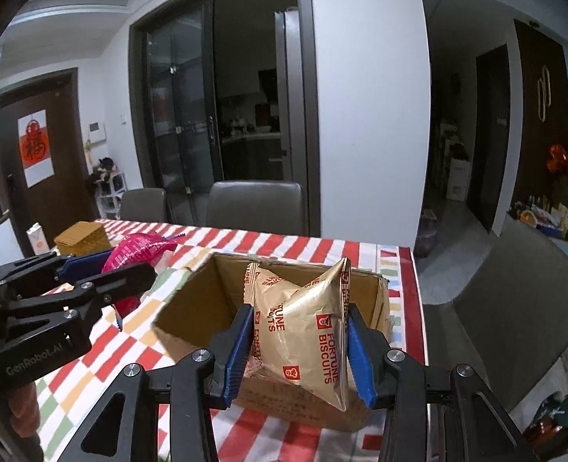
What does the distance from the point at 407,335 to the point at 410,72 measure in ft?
3.959

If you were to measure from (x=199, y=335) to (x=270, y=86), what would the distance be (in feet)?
12.472

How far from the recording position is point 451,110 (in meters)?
2.801

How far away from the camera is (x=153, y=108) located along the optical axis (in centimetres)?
164.2

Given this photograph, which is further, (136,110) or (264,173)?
(264,173)

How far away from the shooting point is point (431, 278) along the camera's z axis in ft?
4.885

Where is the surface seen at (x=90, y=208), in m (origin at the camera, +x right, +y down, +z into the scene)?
(-1.934, -0.251, 1.841)

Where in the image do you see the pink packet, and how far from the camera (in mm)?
(137, 248), 134 mm

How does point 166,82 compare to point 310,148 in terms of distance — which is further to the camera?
point 166,82

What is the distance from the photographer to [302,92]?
124.0cm

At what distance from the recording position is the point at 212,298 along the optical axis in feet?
1.086

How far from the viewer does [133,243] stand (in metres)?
0.136

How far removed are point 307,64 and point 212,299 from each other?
1.251 meters

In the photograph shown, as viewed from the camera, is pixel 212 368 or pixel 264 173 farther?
pixel 264 173

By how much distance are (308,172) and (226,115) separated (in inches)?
121.11

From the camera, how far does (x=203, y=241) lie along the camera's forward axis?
0.687m

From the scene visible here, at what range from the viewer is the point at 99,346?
0.338 meters

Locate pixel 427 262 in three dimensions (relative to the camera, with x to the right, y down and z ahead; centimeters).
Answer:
(112.6, 23.6, 166.2)
